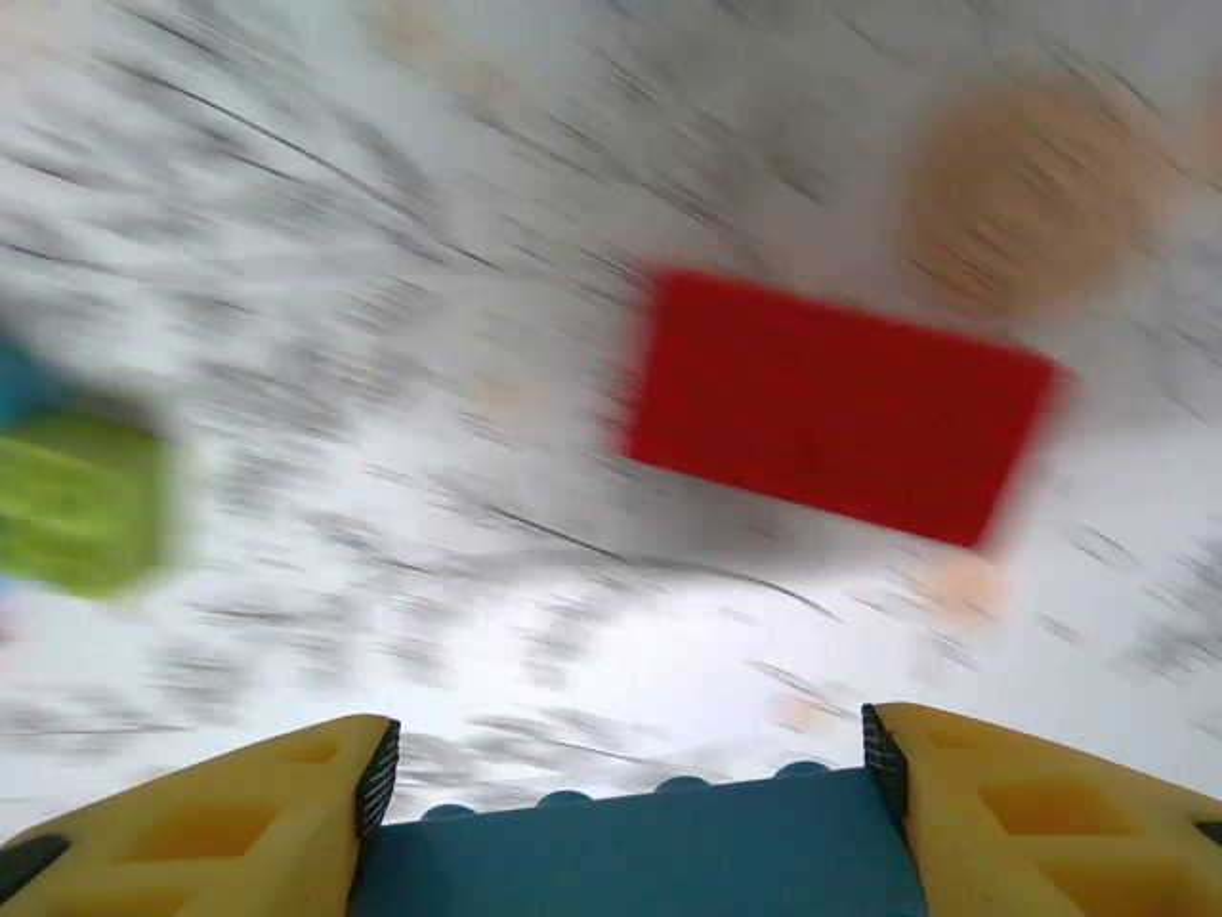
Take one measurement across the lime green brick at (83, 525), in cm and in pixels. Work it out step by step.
Real size: about 3.8 cm
Endpoints: (83, 415), (83, 595)
Apparent size = 595 - 415 = 180 px
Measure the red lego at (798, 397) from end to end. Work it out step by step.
Real size: about 5.8 cm
Endpoints: (646, 358), (1017, 455)
Apparent size = sqrt((1017 - 646)^2 + (455 - 358)^2) = 383 px
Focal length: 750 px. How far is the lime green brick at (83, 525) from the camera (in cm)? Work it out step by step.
Distance = focal length * real size / apparent size = 750 * 3.8 / 180 = 15.8 cm
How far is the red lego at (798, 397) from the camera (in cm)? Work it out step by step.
Distance = focal length * real size / apparent size = 750 * 5.8 / 383 = 11.4 cm
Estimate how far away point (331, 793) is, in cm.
7.2
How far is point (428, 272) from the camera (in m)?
0.14
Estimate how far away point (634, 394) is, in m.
0.12
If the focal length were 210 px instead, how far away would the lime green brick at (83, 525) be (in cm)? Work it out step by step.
Distance = focal length * real size / apparent size = 210 * 3.8 / 180 = 4.4 cm
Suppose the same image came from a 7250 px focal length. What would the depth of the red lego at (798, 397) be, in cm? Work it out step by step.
Distance = focal length * real size / apparent size = 7250 * 5.8 / 383 = 109.8 cm
